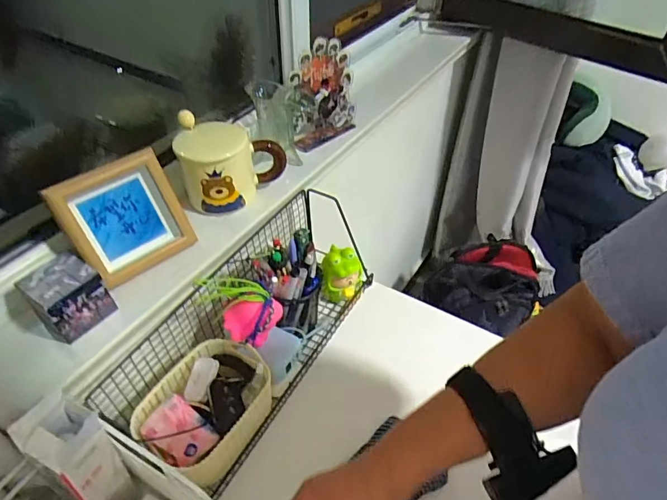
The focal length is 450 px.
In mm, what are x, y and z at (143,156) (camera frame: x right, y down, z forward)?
(-207, -102, 488)

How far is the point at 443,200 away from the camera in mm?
1561

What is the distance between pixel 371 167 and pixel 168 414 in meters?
0.978

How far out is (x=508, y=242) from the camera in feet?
4.096

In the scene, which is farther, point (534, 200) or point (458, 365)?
point (534, 200)

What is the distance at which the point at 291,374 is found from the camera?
589 millimetres

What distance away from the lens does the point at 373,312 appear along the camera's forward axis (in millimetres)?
708

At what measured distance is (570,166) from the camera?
4.668ft

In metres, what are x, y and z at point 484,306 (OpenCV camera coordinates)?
(0.410, 0.152, 1.212)

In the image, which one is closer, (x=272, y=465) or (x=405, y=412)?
(x=272, y=465)

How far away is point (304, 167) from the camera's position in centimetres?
67.8

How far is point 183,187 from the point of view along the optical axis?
22.30 inches

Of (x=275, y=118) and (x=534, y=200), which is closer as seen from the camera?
(x=275, y=118)

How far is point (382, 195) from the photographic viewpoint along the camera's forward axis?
4.782 feet

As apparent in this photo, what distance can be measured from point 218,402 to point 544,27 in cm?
86.9

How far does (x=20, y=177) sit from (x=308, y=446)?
484 millimetres

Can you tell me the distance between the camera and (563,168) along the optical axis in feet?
4.651

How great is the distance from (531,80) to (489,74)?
0.126 metres

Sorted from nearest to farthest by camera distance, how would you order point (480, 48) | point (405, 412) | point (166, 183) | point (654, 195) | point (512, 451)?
point (512, 451) < point (166, 183) < point (405, 412) < point (480, 48) < point (654, 195)

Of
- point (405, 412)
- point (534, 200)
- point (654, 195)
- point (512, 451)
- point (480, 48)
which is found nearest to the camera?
point (512, 451)

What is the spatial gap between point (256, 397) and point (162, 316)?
0.465ft

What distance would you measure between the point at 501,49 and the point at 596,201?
67.2 cm

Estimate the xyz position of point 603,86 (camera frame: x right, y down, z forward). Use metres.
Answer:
(0.850, -0.514, 1.406)
